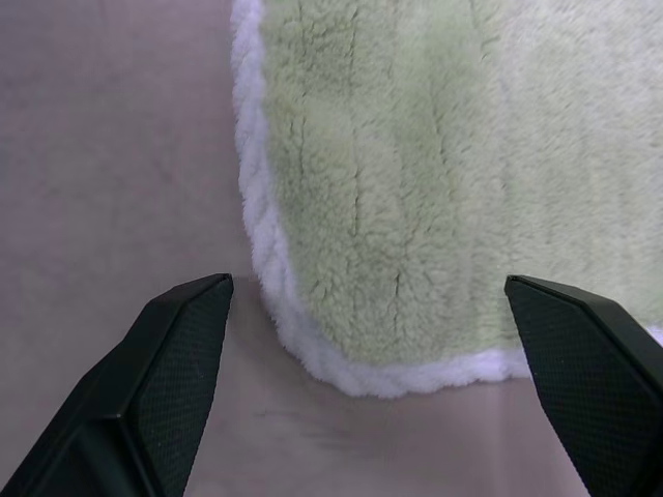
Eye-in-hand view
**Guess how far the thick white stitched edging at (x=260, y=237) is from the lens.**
Approx. 9.5 cm.

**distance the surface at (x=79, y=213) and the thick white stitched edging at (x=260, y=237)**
Approx. 4.4 cm.

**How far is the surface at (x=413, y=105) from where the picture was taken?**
Approx. 9.9 cm.

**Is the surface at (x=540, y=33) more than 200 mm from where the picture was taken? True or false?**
False.

